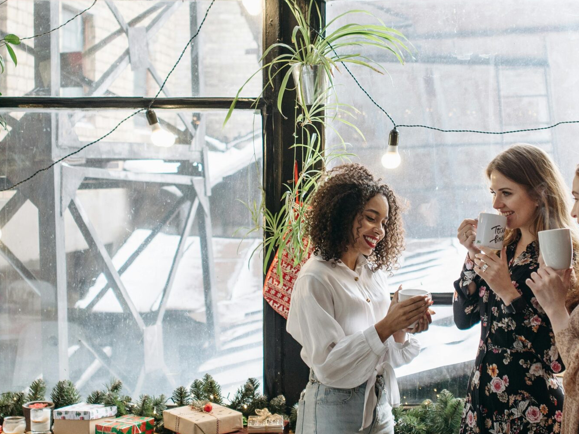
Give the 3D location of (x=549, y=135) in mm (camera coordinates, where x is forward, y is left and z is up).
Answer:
(2836, -1057, 332)

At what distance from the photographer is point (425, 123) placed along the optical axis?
2874 mm

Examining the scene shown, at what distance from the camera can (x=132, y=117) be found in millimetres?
2919

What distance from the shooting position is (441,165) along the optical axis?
288 cm

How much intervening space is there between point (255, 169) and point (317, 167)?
26 centimetres

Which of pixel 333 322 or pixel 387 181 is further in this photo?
pixel 387 181

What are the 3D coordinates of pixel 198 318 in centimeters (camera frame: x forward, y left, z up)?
(298, 37, -41)

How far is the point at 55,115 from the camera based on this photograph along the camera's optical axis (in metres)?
2.93

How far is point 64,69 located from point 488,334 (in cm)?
196

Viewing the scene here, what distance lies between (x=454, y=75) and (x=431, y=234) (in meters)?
0.65

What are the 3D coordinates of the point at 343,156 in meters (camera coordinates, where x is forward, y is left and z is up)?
(2.70, -0.21, 0.23)

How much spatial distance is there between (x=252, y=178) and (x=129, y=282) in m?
0.67

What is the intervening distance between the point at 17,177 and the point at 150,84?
2.19 ft

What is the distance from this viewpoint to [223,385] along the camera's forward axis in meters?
2.96

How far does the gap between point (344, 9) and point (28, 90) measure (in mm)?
1322

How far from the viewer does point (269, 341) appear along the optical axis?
2.86 m

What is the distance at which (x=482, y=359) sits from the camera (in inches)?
78.7

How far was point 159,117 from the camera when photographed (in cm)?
291

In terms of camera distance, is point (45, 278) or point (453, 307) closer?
point (453, 307)

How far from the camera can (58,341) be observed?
3005 millimetres

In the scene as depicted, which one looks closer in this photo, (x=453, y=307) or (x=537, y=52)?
(x=453, y=307)
